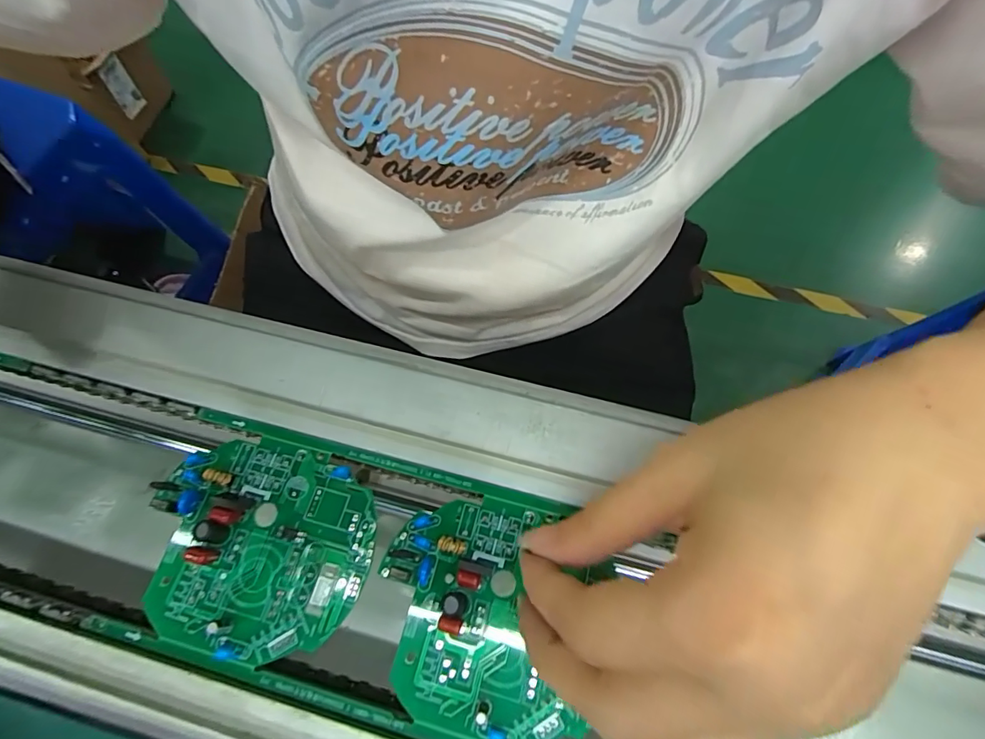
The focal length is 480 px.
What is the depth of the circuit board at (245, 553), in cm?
19.8
